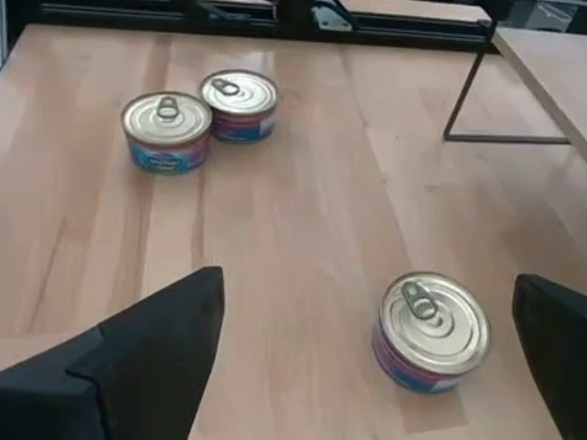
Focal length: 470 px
Find the real distance, not the image one, between point [357, 305] and point [26, 257]. I need it in inches. A rough figure will do.
=> 11 in.
Who's closer to the camera, point [545, 56] or point [442, 24]?
=> Point [545, 56].
Point [478, 117] vs point [357, 305]: is the first one farther from the camera? Write 1 for yes and 0 for no.
=> 1
Which object has the greater depth, point [182, 13] or point [134, 91]?
=> Point [182, 13].
What's the length of the vector from point [478, 117] to point [182, 13]? I need it in inches. A rough figure will do.
=> 17 in.
Measure point [545, 56] to point [134, 91], straight line. I need it in inches. A rough figure will do.
=> 18 in.
Range to point [26, 257]? I need it in inches. A rough figure will do.
=> 16 in.
